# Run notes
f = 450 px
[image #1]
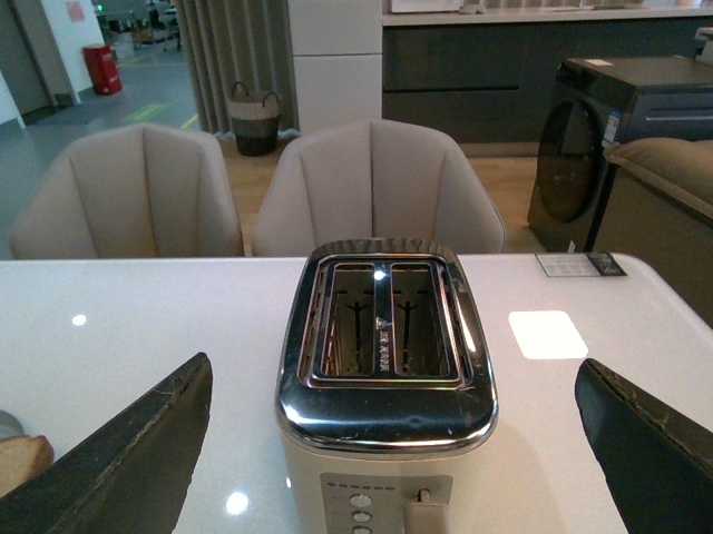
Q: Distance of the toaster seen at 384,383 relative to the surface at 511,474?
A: Approximately 23.5 centimeters.
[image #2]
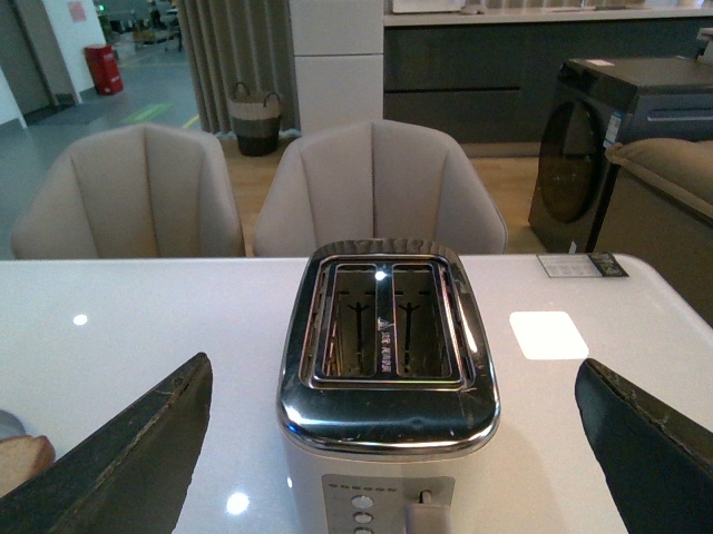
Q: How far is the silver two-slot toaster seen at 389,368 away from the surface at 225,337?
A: Around 37.6 centimeters, point to point.
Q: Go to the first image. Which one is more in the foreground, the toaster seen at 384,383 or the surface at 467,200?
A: The toaster seen at 384,383 is closer.
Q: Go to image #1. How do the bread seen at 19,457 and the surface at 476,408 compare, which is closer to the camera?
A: It's the surface at 476,408.
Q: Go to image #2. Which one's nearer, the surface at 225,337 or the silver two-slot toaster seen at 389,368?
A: That would be the silver two-slot toaster seen at 389,368.
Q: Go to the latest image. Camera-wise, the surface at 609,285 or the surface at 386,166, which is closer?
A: The surface at 609,285 is nearer the lens.
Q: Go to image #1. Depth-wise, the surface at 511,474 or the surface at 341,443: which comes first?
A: the surface at 341,443
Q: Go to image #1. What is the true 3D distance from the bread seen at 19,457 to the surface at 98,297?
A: About 32.2 centimeters.
